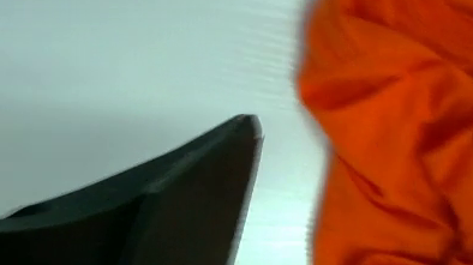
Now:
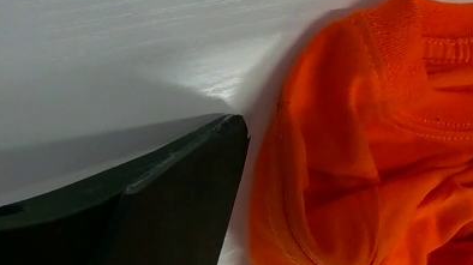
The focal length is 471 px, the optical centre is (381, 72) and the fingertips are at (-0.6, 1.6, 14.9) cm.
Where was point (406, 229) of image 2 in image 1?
[406, 85]
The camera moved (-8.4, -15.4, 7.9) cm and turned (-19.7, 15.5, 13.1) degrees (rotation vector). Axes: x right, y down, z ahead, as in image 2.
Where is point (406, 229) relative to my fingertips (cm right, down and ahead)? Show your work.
Same point in image 1: (406, 85)
Lens distortion: small
Without the rotation = (406, 85) rotated by (19.7, -15.5, -13.1) degrees = (257, -74)
Disparity in y = -74 - 229 = -303 px
Pixels from centre = -74 - 72 = -146 px
Depth = (focal length × move down - pixels from centre × move ahead) / disparity = (471 × (-15.4) - (-146) × 7.9) / (-303) = (-7253.4 - (-1153.4)) / (-303) = -6100 / (-303) = 20.1 cm
Right of the camera = (x - centre x) × depth / focal length = (406 - 381) × 20.1 / 471 = 1.1 cm
Down from the camera = (y - centre y) × depth / focal length = (229 - 72) × 20.1 / 471 = 6.7 cm
From the fingertips = (right, down, depth) - fingertips = (1.1, 6.7, 20.1) - (-0.6, 1.6, 14.9) = (1.7, 5.1, 5.2) cm
Between the fingers? no
